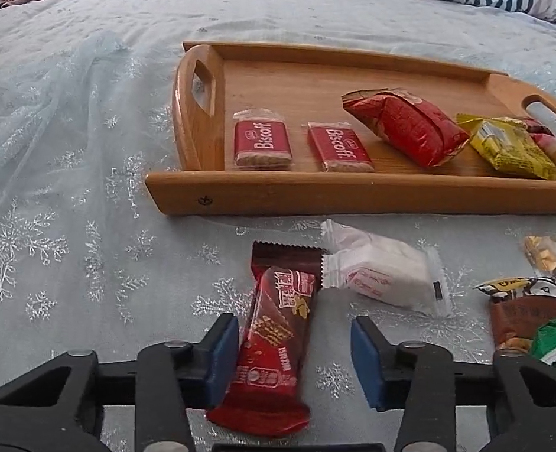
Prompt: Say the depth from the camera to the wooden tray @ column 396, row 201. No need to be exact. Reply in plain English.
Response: The wooden tray @ column 396, row 201 is at a depth of 25 centimetres.

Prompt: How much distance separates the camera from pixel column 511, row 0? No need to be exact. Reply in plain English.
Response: From where the picture was taken, pixel column 511, row 0 is about 114 centimetres away.

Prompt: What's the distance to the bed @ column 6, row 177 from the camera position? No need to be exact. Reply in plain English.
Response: Seen from the camera, the bed @ column 6, row 177 lies at a depth of 25 centimetres.

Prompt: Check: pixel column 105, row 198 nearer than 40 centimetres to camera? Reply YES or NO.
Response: YES

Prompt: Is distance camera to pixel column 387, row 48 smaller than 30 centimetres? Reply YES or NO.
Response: NO

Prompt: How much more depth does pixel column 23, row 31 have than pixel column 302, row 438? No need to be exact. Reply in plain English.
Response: The depth gap between pixel column 302, row 438 and the farther pixel column 23, row 31 is 41 centimetres.

